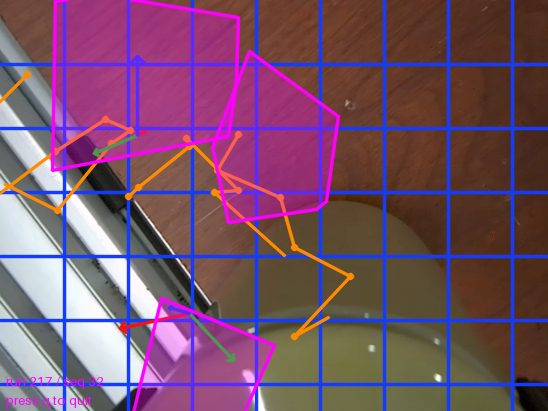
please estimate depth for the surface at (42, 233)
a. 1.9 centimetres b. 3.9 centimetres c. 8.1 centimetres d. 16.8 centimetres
d.
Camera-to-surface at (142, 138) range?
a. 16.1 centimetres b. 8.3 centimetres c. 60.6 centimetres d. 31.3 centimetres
a.
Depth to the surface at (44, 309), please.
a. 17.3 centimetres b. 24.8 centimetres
a.
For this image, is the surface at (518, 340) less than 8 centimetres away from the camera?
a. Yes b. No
b.
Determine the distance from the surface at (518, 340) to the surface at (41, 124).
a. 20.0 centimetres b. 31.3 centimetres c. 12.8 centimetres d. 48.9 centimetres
a.
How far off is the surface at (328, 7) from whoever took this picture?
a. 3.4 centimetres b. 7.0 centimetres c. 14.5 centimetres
c.
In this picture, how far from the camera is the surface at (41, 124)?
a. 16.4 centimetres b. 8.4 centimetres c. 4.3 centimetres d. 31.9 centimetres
a.
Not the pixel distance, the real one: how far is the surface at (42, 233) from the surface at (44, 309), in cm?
2.7 centimetres
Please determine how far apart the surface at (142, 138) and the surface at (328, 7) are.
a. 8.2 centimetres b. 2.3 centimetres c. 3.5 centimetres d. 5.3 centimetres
a.
